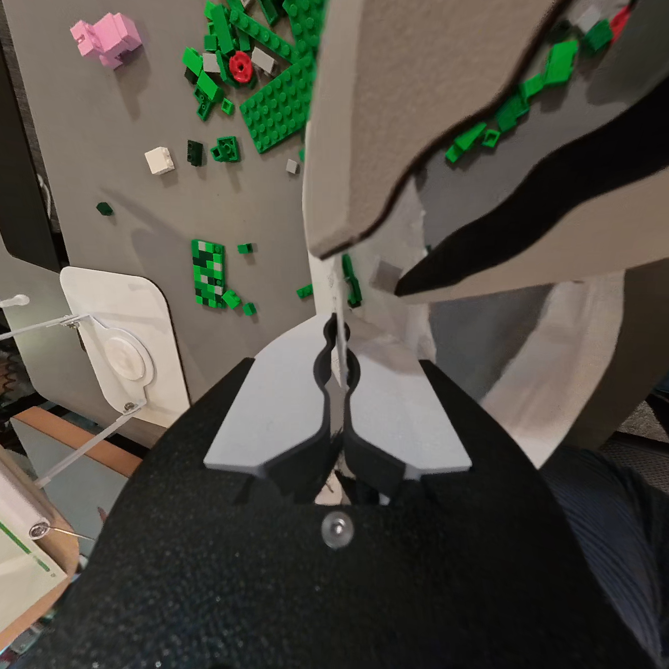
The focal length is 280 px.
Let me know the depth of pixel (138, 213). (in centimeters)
~28.1 centimeters
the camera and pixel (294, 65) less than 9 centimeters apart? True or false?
False
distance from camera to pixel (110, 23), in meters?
~0.204 meters
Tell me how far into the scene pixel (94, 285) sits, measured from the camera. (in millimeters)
~338 millimeters
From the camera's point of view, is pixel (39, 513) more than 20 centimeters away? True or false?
True
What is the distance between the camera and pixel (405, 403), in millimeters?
~80 millimeters
